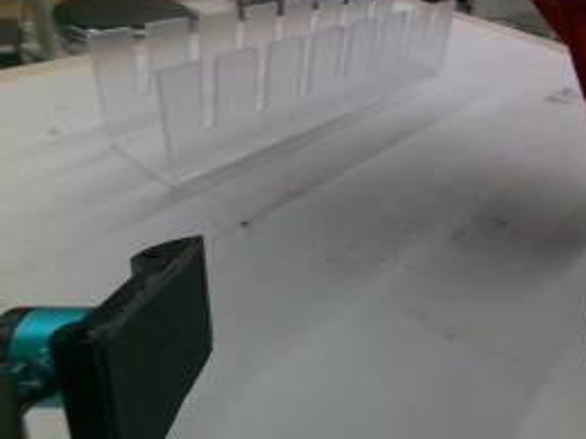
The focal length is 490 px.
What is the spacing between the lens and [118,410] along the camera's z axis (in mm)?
68

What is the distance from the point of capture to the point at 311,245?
10.78 inches

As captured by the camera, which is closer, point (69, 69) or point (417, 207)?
point (417, 207)

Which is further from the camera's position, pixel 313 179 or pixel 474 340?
pixel 313 179

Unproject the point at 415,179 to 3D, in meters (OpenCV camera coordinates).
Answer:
(0.086, -0.028, 0.340)

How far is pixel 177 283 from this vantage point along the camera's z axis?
8.7cm

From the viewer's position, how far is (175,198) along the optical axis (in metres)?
0.302

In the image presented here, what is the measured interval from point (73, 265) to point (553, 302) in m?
0.242

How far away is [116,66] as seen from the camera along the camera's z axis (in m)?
0.305

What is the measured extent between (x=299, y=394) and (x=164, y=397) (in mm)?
121

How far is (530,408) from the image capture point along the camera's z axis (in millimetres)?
188

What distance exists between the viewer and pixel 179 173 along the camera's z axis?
11.85 inches

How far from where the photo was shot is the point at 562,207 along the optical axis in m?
0.317

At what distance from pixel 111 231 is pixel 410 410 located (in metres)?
0.180

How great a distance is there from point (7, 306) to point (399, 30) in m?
0.321

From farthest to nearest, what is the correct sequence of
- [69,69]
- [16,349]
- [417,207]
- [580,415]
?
[69,69]
[417,207]
[580,415]
[16,349]

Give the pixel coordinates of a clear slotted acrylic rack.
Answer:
(270,80)

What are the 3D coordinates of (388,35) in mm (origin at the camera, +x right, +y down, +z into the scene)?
(74, -142, 379)
